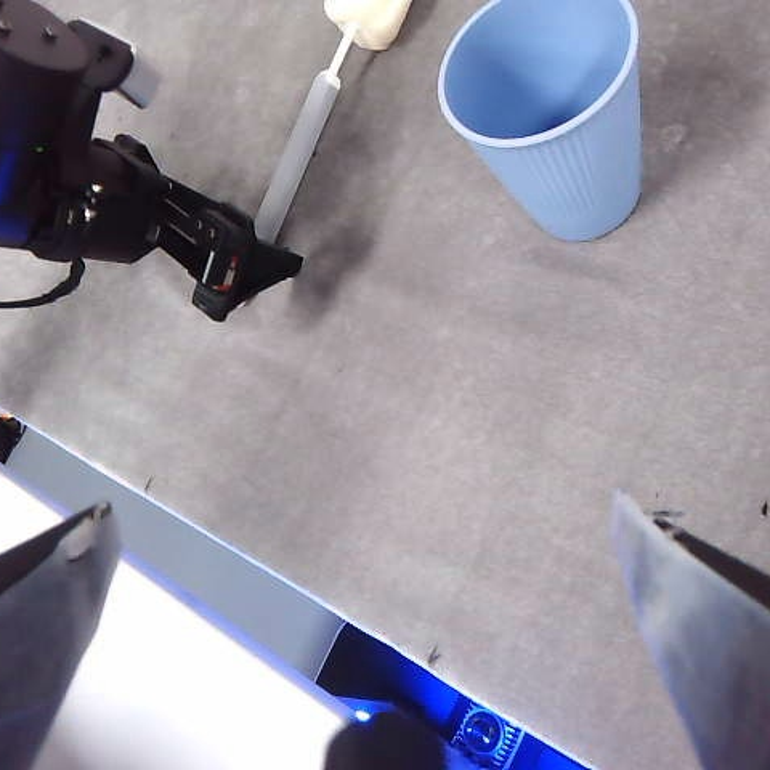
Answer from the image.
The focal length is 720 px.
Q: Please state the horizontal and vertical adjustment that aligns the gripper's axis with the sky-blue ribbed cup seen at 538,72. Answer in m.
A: 0.080 m right / 0.085 m up
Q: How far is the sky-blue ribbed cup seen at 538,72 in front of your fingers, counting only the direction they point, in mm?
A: Around 267 mm
